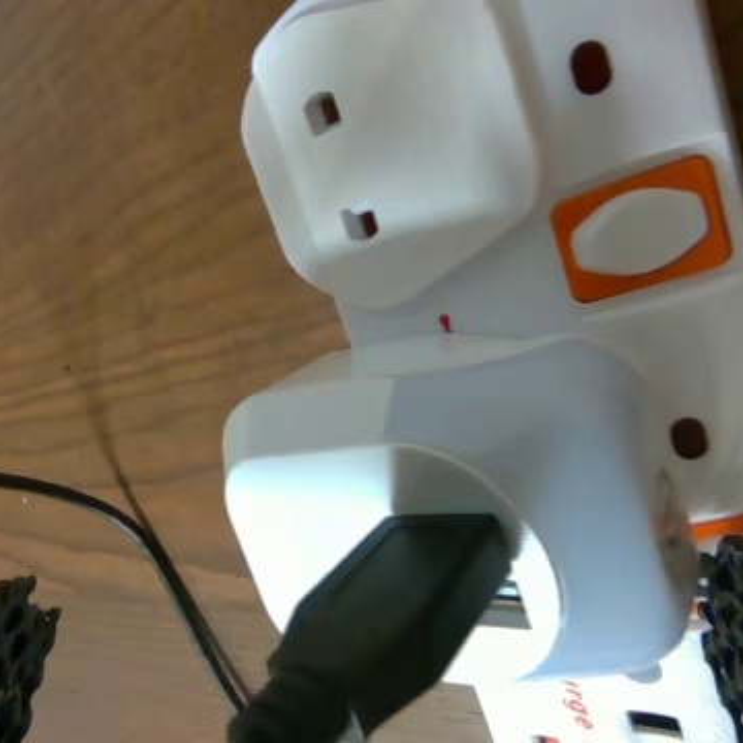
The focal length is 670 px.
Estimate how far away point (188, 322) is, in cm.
18.3
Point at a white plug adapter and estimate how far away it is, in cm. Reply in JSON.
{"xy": [389, 141], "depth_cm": 10.2}
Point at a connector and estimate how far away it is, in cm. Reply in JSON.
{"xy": [384, 620], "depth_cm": 6.4}
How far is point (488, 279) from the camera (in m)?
0.103
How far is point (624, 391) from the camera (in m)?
0.082
